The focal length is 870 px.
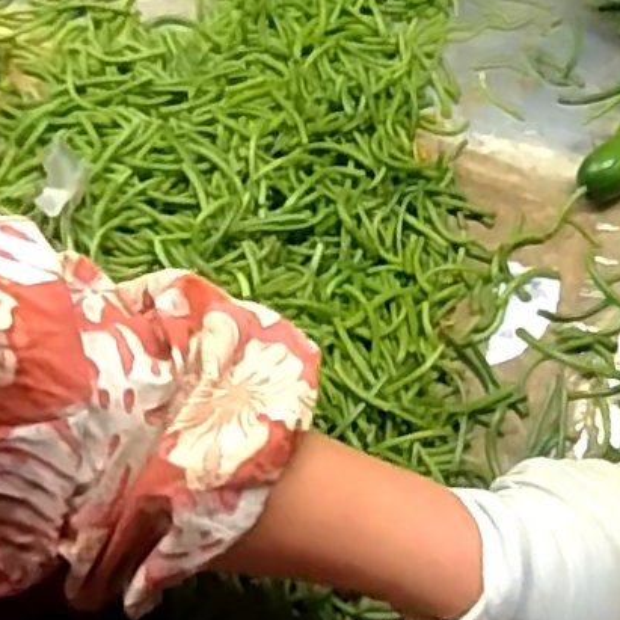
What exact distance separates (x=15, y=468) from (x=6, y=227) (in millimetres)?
78

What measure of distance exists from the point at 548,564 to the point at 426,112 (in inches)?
12.70

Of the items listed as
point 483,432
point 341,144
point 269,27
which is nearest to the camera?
point 483,432

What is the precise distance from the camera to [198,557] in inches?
10.34

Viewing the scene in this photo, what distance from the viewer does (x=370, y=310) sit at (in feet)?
1.518

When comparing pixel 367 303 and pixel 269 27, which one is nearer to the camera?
pixel 367 303

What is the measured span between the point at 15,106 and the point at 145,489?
368 mm

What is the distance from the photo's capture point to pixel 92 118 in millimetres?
532

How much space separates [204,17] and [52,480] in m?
0.390

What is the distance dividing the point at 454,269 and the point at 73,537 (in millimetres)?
274

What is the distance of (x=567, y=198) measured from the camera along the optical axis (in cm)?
50.2

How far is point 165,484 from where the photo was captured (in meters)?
0.259

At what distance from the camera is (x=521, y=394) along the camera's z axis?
45.5cm

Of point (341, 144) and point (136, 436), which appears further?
point (341, 144)

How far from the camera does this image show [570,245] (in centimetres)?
49.4

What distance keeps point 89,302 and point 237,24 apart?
0.326 metres

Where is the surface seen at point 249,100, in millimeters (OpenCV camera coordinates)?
(-34, -123, 515)

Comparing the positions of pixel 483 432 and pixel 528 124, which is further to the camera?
pixel 528 124

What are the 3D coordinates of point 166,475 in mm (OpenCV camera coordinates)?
(-41, 48, 259)

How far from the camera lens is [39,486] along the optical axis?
0.269 metres

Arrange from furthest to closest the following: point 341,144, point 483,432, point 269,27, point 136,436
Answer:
point 269,27 > point 341,144 > point 483,432 > point 136,436

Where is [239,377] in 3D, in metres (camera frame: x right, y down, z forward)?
(-0.022, 0.022, 0.285)

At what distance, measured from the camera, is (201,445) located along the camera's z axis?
264 mm
